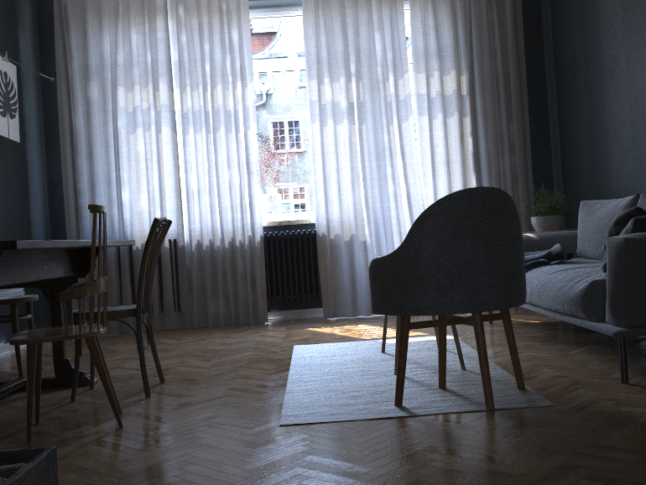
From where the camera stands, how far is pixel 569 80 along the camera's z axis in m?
5.81

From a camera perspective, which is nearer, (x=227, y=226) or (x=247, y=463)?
(x=247, y=463)

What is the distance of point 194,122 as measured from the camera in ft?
19.9

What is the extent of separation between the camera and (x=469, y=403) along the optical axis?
2.81 metres

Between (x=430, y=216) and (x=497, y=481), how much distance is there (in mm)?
1027

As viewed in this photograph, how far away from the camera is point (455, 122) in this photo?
614 cm

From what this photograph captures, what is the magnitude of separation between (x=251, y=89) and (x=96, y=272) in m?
1.96

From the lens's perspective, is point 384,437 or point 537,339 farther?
point 537,339

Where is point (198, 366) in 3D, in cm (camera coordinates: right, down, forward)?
(-69, 69, 416)

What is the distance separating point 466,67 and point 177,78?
239cm

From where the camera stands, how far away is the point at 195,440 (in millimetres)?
2565

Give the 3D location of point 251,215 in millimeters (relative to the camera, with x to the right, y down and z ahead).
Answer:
(-585, -223, 6081)

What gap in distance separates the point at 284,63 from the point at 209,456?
4.69 metres

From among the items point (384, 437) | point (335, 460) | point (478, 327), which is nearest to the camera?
point (335, 460)

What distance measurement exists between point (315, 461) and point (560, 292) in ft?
5.76

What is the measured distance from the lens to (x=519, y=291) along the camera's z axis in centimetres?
282

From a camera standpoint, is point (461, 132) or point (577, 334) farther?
point (461, 132)

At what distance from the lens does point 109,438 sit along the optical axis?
2.69m

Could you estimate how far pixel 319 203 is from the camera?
20.1ft

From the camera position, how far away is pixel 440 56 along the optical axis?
20.0 ft

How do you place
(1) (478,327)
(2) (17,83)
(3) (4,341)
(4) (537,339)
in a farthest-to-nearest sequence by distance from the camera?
(2) (17,83) > (3) (4,341) > (4) (537,339) > (1) (478,327)

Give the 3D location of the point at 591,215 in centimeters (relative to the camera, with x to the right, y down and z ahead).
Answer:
(167, -17, 459)

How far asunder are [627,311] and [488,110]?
3.46 metres
